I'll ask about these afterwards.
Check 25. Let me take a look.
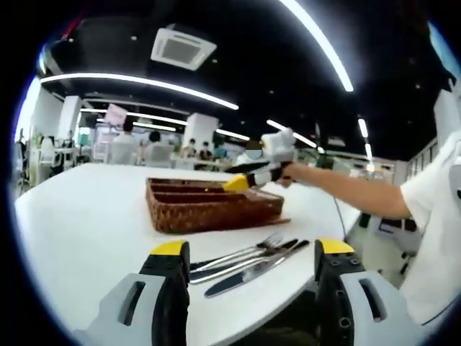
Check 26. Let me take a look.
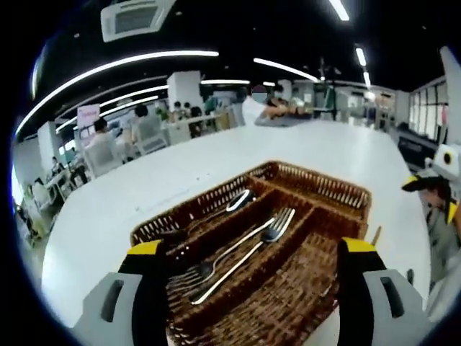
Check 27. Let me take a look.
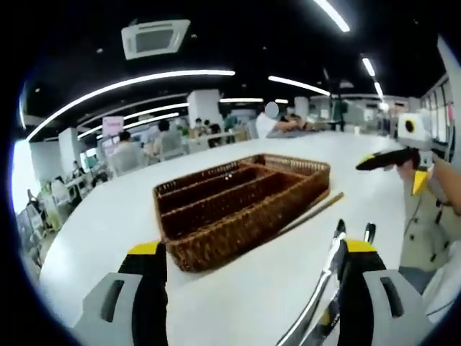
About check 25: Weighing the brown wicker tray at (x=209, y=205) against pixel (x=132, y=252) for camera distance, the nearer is pixel (x=132, y=252).
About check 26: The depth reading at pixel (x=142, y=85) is 307.1 cm.
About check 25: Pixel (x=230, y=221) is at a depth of 30.9 cm.
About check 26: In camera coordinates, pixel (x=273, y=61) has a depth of 342.5 cm.
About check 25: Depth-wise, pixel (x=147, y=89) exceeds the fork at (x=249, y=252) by 291.3 cm.
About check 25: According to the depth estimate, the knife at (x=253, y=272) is 17.2 cm from the camera.
